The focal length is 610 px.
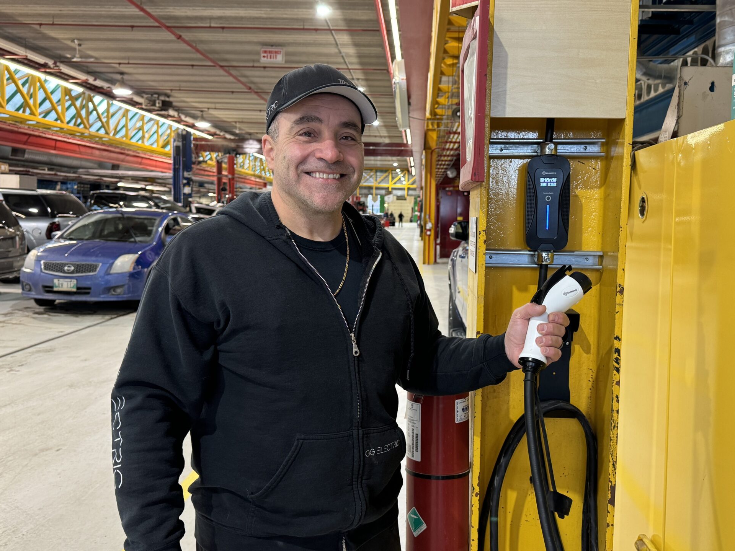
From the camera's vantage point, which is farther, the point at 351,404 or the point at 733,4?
the point at 733,4

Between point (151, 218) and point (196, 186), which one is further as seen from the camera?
point (196, 186)

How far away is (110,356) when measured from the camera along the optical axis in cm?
600

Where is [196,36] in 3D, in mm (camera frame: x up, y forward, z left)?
(4302, 11079, 3050)

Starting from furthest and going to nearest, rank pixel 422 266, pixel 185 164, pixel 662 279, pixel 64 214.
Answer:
1. pixel 185 164
2. pixel 422 266
3. pixel 64 214
4. pixel 662 279

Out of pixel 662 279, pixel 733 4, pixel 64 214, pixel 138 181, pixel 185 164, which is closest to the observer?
pixel 662 279

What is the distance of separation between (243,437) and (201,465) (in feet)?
0.45

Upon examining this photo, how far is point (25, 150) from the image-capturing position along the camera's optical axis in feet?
57.8

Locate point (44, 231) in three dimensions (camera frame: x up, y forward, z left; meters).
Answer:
(0.78, 11.18, 5.74)

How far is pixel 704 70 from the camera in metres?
1.94

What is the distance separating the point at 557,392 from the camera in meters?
2.20

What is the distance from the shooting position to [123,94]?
14.3 meters

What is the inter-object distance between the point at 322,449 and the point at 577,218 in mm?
1317

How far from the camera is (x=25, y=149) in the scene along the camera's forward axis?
57.6 ft

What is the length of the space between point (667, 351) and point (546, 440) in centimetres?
44

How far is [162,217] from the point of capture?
9.02 meters

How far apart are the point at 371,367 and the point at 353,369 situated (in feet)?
0.21

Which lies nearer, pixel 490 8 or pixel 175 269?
pixel 175 269

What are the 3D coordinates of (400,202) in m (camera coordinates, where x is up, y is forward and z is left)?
(7.11, 58.97, -3.31)

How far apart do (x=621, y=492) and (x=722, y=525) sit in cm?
79

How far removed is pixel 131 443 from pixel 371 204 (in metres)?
51.1

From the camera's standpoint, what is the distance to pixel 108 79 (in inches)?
606

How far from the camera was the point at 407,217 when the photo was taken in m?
60.4
